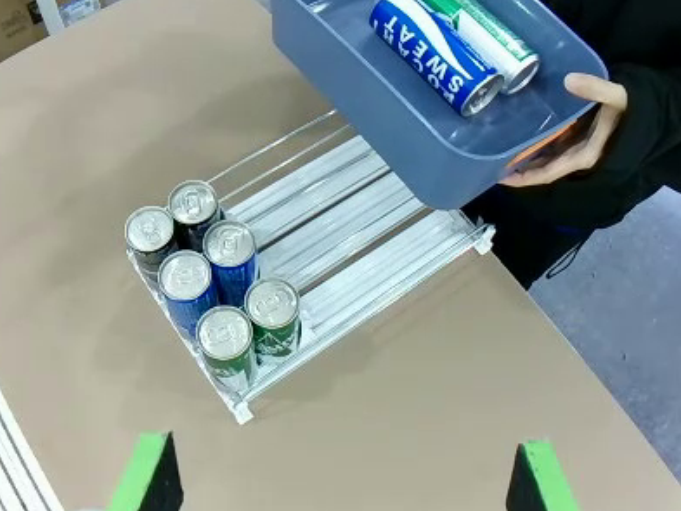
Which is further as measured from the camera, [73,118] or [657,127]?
[73,118]

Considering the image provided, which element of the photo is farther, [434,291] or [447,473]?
[434,291]

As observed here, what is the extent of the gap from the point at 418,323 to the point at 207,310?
0.829ft

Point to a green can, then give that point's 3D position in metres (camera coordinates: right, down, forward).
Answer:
(477, 26), at (0.125, -0.210, 0.537)

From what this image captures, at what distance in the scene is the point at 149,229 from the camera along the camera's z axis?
0.612 meters

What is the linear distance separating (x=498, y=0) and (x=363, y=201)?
0.317 m

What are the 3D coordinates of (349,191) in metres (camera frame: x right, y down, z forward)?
(0.011, -0.082, 0.792)

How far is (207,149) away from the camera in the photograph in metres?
0.810

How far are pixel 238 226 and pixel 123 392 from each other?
0.785ft

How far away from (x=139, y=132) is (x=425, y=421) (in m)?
0.531

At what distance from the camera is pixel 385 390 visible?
2.252ft

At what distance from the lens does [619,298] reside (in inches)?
70.59

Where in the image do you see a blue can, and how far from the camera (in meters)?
(437, 54), 0.527 meters

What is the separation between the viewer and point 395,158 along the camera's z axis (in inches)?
20.69

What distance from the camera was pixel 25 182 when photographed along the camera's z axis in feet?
2.528

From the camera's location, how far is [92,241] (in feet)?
2.430

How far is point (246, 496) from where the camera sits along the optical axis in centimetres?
62.5

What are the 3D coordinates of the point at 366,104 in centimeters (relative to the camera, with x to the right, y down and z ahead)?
(2.2, -12.7, 51.4)

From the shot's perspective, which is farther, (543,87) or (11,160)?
(11,160)
